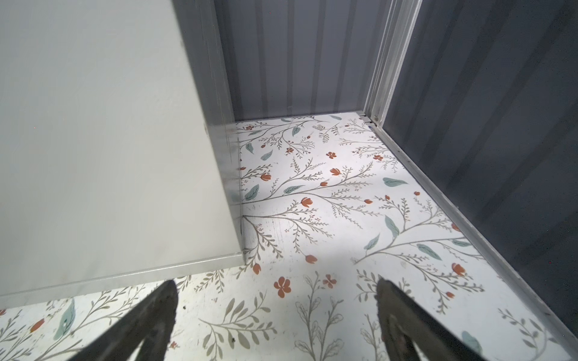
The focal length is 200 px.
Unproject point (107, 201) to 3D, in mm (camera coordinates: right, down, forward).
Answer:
(-112, 16, 132)

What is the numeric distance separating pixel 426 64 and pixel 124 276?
1.639 ft

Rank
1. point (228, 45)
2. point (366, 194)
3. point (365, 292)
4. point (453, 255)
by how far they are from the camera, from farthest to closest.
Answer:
point (228, 45) > point (366, 194) > point (453, 255) > point (365, 292)

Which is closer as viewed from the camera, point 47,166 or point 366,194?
point 47,166

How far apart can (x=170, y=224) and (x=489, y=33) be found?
1.327ft

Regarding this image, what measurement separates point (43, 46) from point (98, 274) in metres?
0.180

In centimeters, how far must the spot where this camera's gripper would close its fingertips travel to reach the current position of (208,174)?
7.9

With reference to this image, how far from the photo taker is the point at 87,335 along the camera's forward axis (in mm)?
172

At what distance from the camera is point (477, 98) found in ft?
0.872

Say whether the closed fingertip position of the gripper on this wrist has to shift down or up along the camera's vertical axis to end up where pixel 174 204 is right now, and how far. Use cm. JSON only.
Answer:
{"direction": "up", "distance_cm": 3.1}

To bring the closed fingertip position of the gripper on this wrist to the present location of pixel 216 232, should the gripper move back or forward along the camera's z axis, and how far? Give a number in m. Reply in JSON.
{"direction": "forward", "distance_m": 0.079}

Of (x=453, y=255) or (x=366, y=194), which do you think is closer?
(x=453, y=255)

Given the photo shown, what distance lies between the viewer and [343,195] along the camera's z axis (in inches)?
10.86

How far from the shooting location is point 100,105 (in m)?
0.096

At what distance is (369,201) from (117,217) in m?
0.264

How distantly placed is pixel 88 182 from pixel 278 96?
0.384 m

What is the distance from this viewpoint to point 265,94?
1.447 ft

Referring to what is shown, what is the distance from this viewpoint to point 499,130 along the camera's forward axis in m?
0.244

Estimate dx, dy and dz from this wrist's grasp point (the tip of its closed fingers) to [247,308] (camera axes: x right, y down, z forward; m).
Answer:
(-0.027, 0.062, 0.088)

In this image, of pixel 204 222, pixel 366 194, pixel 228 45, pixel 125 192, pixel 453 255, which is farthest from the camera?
pixel 228 45

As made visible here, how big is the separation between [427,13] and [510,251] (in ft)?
1.138

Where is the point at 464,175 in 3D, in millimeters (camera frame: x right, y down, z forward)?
(269, 0, 293)

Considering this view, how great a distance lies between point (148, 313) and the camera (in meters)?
0.073

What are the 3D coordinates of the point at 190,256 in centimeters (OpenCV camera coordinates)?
(-8.2, 7.1, 18.9)

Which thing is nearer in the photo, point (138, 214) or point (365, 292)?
point (138, 214)

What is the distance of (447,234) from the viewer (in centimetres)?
22.8

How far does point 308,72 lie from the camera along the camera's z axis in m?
0.424
